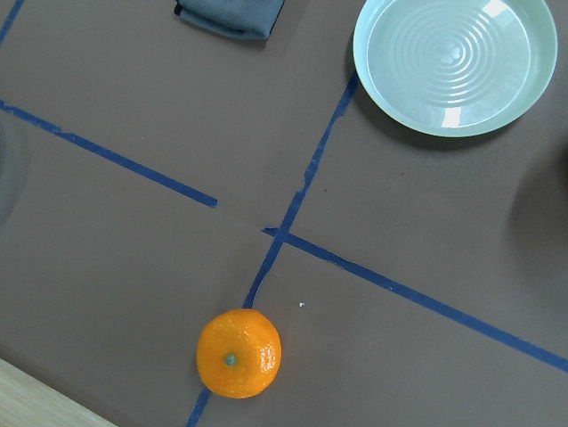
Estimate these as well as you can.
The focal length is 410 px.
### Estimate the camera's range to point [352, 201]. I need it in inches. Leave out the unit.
15.5

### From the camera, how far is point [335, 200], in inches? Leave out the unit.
15.6

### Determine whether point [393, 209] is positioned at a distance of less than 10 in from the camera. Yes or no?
No.

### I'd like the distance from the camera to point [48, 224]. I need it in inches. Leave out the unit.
16.9

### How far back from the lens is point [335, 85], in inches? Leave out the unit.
16.3

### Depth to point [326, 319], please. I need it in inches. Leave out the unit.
15.0

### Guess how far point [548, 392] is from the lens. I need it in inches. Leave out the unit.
13.7

